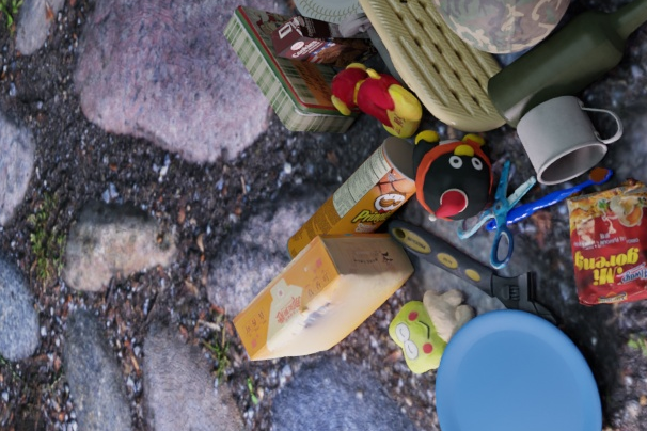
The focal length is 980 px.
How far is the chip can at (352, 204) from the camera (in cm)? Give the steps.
Edge pixels: (293, 258), (409, 141)
Physical size across the view ≈ 21.5 cm
Size in pixels = sqrt((409 - 293)^2 + (258 - 141)^2) = 165 px
Distance from the camera = focal length * physical size / size in pixels = 980 * 21.5 / 165 = 127.7 cm
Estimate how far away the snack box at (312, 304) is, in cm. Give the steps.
Edge pixels: (253, 360), (387, 234)
Physical size across the view ≈ 23.7 cm
Size in pixels = sqrt((387 - 253)^2 + (360 - 234)^2) = 184 px
Distance from the camera = focal length * physical size / size in pixels = 980 * 23.7 / 184 = 126.2 cm
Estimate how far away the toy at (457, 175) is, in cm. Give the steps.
Edge pixels: (464, 135), (464, 219)
Physical size across the view ≈ 9.9 cm
Size in pixels = 219 - 135 = 84 px
Distance from the camera = focal length * physical size / size in pixels = 980 * 9.9 / 84 = 115.5 cm
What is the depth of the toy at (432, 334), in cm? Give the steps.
Edge pixels: (461, 291), (406, 365)
Physical size across the view ≈ 11.5 cm
Size in pixels = sqrt((461 - 406)^2 + (365 - 291)^2) = 92 px
Distance from the camera = focal length * physical size / size in pixels = 980 * 11.5 / 92 = 122.5 cm
